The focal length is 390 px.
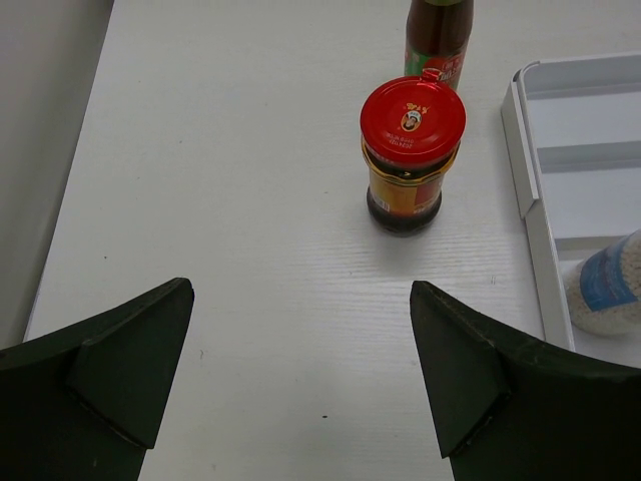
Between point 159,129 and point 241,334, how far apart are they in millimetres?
261

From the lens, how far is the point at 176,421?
0.342 metres

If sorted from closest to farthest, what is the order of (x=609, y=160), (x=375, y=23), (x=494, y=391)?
(x=494, y=391), (x=609, y=160), (x=375, y=23)

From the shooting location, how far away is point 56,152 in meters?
0.495

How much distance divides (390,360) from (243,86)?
338mm

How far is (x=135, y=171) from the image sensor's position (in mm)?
440

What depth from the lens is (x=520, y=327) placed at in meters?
0.321

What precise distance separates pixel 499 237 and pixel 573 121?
0.443ft

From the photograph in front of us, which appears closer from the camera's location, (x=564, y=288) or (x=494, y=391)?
(x=494, y=391)

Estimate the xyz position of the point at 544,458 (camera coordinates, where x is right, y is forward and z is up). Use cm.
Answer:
(3.9, 6.5, -3.6)

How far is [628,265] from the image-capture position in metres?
0.227

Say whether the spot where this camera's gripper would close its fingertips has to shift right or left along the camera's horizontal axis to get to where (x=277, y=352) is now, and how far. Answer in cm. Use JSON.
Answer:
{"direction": "left", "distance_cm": 2.5}

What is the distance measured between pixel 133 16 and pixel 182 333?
1.800ft

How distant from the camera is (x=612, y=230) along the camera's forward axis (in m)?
0.327

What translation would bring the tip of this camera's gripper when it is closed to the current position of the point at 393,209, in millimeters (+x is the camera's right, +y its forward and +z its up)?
(70, 170, 45)

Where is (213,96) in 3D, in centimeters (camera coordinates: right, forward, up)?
(-11.5, 45.6, 17.2)

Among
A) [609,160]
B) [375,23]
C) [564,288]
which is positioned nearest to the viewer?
[564,288]

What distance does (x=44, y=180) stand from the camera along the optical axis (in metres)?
0.478

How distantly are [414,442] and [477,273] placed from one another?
14.9 cm

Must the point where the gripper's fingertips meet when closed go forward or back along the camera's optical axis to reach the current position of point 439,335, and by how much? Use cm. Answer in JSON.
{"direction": "back", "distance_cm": 3.6}

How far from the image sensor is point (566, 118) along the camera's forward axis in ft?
1.201

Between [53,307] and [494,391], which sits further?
[53,307]

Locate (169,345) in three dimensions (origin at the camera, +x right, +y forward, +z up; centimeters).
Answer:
(-4.8, 13.0, -3.3)

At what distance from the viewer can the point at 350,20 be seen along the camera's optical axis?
1.511 ft

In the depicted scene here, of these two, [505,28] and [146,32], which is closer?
[505,28]

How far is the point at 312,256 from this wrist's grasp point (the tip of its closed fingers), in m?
0.222

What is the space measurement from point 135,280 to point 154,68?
272mm
